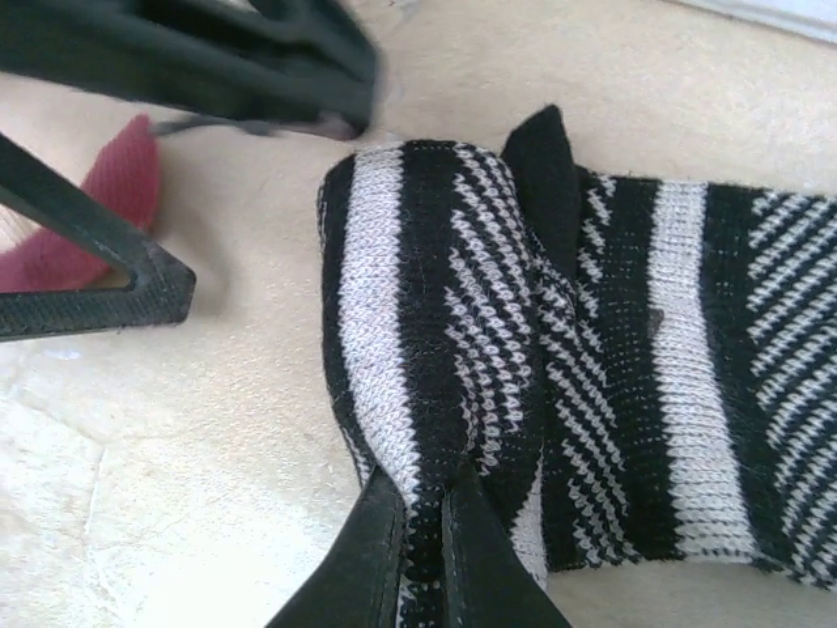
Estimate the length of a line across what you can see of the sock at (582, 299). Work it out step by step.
Real size ~ 9.6 cm
Endpoints: (567, 140), (607, 563)
Apparent size = sqrt((607 - 567)**2 + (563 - 140)**2) = 425 px
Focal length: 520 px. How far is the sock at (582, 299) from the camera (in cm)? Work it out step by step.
Distance = focal length * real size / apparent size = 520 * 9.6 / 425 = 11.7 cm
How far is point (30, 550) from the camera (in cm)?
13.8
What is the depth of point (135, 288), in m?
0.125
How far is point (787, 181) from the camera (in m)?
0.121
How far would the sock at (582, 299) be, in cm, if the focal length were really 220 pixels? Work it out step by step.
Distance = focal length * real size / apparent size = 220 * 9.6 / 425 = 5.0 cm
